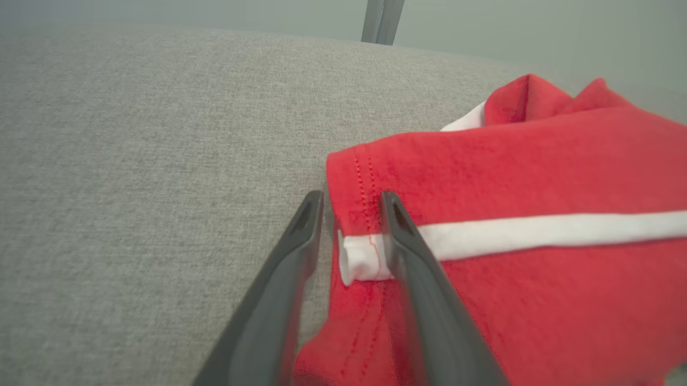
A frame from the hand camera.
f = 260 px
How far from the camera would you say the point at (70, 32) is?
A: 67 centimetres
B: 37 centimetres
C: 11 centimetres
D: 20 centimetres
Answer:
D
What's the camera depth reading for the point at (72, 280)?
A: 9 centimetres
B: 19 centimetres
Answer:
A
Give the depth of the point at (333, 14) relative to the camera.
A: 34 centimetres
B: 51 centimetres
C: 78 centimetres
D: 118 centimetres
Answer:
B
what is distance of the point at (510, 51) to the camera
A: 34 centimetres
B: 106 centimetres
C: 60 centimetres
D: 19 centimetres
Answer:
C
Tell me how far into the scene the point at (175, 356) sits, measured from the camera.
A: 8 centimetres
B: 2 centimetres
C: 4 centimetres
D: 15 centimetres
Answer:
A
